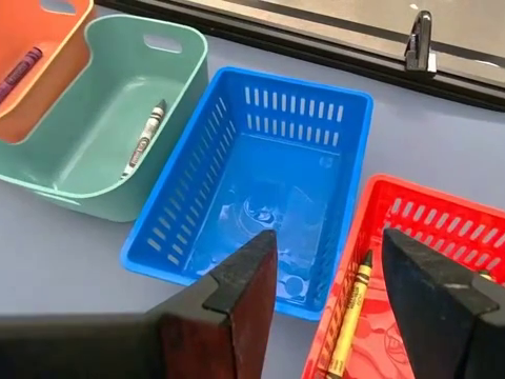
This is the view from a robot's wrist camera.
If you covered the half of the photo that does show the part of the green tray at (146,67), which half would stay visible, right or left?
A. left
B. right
B. right
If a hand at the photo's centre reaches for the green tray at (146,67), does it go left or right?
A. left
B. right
A. left
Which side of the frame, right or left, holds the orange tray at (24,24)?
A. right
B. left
B. left
